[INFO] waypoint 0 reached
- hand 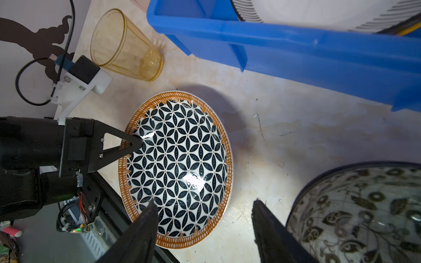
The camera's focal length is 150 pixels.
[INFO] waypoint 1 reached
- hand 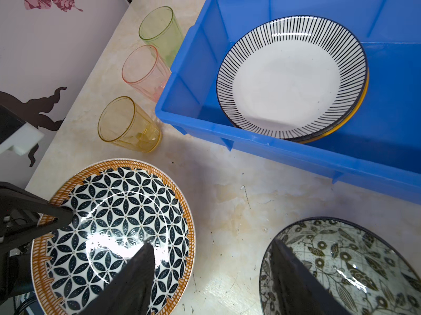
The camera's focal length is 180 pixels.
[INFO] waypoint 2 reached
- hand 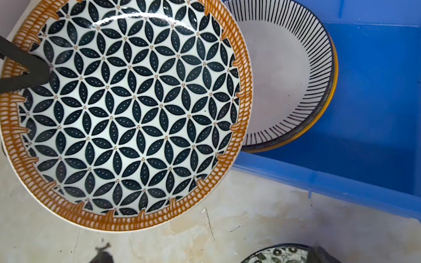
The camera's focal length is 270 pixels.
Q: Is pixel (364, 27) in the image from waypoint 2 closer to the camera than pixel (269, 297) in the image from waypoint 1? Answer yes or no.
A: no
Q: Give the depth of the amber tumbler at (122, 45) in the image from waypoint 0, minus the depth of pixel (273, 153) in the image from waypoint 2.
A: -11.2 centimetres
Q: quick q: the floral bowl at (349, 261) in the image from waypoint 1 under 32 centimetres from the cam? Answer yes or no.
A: yes
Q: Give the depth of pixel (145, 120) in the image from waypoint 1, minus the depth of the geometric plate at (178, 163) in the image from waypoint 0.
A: 8.1 centimetres
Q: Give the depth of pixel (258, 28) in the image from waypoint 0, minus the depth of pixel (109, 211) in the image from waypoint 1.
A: -15.0 centimetres
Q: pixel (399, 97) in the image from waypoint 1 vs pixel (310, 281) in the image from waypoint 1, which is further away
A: pixel (399, 97) in the image from waypoint 1
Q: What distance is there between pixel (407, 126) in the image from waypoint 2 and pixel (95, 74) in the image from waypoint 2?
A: 32.3 centimetres
